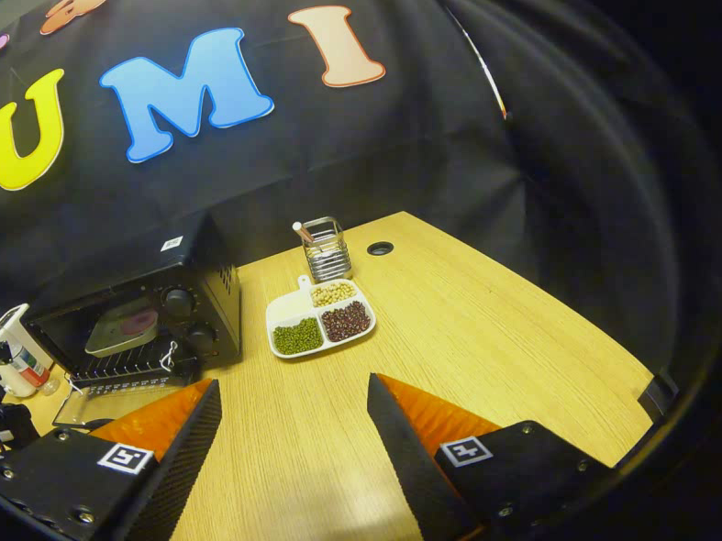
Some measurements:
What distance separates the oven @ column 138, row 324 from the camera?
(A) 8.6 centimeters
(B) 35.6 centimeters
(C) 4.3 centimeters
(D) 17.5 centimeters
B
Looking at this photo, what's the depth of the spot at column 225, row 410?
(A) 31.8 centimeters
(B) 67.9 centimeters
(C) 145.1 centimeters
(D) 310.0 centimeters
A
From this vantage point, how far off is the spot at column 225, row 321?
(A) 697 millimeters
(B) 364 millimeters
B
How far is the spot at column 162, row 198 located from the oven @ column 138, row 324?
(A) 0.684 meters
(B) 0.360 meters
B
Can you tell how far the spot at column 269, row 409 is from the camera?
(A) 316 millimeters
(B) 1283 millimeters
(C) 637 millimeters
A
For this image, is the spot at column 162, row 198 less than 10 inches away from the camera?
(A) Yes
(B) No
B
